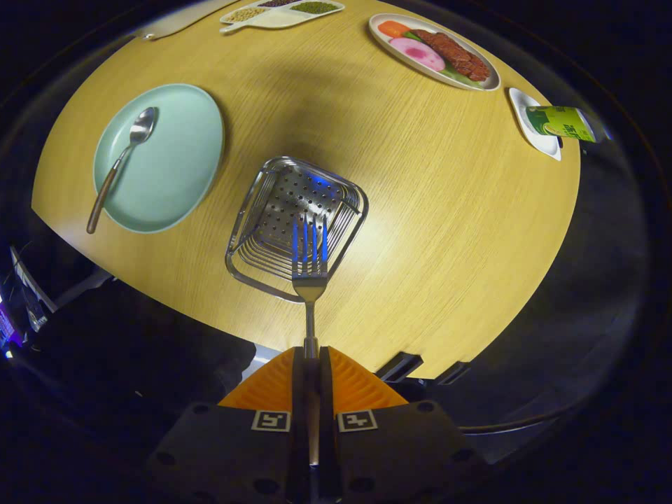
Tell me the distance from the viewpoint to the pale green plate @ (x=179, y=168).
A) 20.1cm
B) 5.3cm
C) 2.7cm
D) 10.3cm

A

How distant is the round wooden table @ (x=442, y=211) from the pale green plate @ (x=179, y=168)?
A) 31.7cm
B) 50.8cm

A

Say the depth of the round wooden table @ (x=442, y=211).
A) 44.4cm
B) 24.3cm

B

